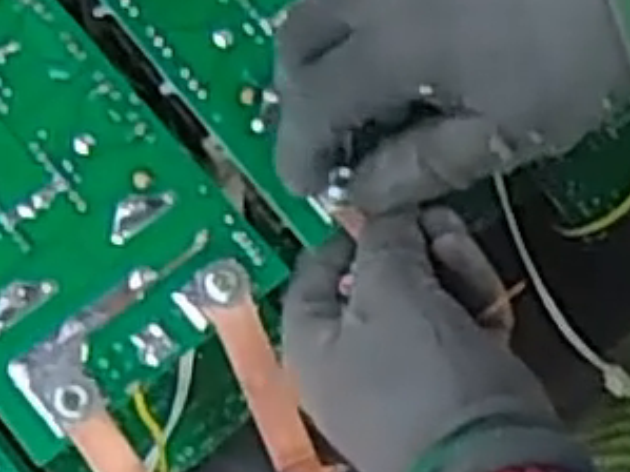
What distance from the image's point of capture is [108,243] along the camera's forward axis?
0.492m

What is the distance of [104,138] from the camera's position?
0.503 metres

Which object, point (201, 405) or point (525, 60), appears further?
point (201, 405)

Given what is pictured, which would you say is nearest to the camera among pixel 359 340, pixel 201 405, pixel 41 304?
pixel 359 340

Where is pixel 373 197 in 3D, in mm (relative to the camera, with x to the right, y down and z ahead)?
(20, -14, 477)

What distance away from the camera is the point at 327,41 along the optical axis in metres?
0.461

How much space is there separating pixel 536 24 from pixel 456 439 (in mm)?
137

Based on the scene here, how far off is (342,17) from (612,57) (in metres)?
0.089

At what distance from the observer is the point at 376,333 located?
42.8 centimetres

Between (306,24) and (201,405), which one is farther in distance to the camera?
(201,405)

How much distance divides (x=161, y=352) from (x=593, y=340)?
22.1cm

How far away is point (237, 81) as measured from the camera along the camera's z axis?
1.676 feet

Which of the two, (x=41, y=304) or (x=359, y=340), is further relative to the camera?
(x=41, y=304)

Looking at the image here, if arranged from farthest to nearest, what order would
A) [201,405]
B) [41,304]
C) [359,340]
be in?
1. [201,405]
2. [41,304]
3. [359,340]

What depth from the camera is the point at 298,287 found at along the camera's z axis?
19.03 inches

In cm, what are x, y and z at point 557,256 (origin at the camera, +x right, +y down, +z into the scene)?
(10.6, 0.9, 60.2)

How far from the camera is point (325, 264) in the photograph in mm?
491

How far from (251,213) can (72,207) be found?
0.066 m

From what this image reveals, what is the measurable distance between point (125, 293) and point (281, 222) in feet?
0.207

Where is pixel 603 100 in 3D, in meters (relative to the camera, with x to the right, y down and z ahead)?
(0.092, -0.044, 0.443)

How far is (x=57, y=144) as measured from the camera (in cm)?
50.3

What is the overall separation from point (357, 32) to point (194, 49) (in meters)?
0.086

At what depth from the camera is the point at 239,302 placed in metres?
0.481
